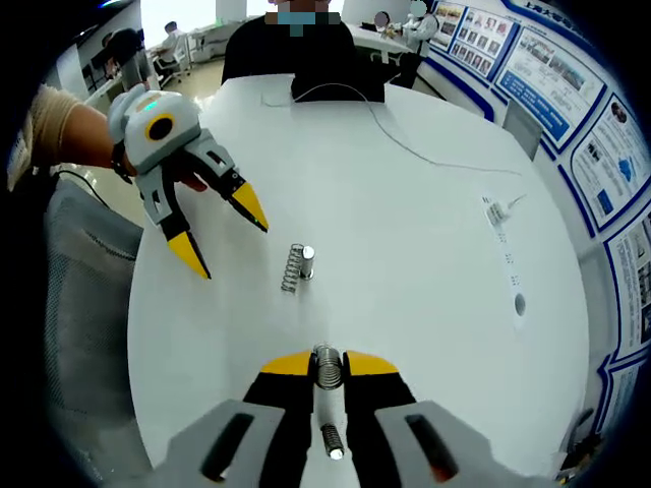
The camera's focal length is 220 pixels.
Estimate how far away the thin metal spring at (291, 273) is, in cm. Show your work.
Actual size ≈ 5.5 cm
Endpoints: (287, 291), (298, 244)
Size in the image = √((298 − 287)² + (291 − 244)²) = 48 px
Distance = focal length × actual size ÷ size in the image = 220 × 5.5 ÷ 48 = 25.2 cm
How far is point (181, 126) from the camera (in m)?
0.13
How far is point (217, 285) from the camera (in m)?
0.21
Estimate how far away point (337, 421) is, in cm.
17.1
